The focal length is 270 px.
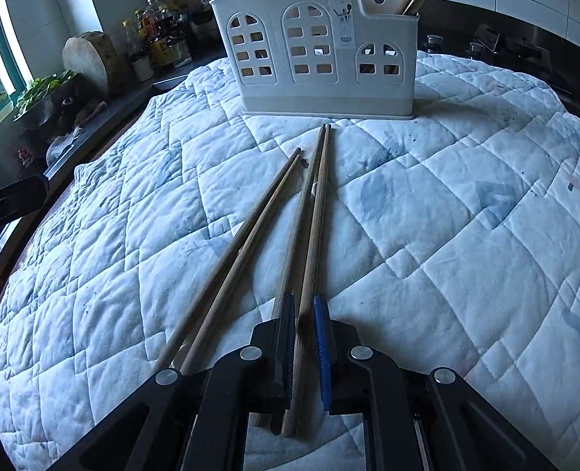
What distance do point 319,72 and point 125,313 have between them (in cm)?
25.6

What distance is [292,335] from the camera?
0.301 ft

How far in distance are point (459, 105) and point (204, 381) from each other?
33.7 cm

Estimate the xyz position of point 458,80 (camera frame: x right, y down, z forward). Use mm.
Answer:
(233, -217, 281)

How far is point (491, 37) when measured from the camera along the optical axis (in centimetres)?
42.8

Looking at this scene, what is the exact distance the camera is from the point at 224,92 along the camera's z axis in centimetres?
35.7

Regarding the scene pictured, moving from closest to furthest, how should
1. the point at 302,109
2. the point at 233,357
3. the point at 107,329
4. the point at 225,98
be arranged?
the point at 233,357 < the point at 107,329 < the point at 302,109 < the point at 225,98

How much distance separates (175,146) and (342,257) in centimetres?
23.6

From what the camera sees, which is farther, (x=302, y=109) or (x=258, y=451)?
(x=302, y=109)

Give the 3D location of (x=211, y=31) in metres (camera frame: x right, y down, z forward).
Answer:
(-0.287, -0.725, 0.741)

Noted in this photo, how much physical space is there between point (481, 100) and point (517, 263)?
242 millimetres

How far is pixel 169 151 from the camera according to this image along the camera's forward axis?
275 mm

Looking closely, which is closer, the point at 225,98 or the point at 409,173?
the point at 409,173

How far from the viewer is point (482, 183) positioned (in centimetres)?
16.7

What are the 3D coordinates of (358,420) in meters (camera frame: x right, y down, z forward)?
(0.030, 0.084, 0.100)

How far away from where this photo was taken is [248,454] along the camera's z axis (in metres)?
0.096

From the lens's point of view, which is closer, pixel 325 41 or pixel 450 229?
pixel 450 229

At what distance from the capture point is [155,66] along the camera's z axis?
0.721 meters

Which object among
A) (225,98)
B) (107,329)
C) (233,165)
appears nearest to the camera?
(107,329)

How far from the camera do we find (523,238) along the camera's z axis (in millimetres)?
132

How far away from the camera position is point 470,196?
0.531 ft

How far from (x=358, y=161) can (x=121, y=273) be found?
204 mm

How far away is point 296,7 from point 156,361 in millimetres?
280
